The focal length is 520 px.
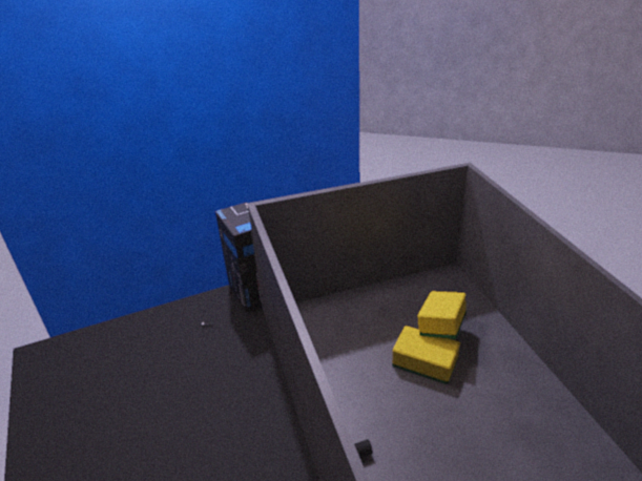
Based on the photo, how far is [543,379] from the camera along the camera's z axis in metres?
0.774

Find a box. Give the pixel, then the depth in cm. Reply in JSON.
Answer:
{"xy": [240, 255], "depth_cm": 87.1}

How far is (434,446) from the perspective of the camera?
0.694 m

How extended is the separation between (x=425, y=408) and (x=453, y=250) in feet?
1.171

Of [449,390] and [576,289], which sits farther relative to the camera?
[449,390]

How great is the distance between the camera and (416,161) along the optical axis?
9.452 feet

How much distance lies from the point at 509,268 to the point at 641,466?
0.332 metres

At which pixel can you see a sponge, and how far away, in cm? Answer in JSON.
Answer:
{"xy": [426, 355], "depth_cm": 77.8}

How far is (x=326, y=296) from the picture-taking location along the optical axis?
0.961 meters

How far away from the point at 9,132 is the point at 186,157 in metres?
0.317

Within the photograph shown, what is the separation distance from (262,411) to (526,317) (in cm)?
44.0

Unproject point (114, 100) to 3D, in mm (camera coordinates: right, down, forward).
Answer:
(-397, -270, 1028)

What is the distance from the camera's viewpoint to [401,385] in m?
0.781

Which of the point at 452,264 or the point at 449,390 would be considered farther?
the point at 452,264

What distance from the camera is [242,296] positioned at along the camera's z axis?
0.933 meters

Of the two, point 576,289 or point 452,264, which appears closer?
point 576,289

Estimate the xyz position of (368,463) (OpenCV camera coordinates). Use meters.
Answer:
(0.063, 0.293, 0.680)

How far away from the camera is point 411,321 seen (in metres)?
0.894

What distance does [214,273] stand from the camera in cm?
132.8
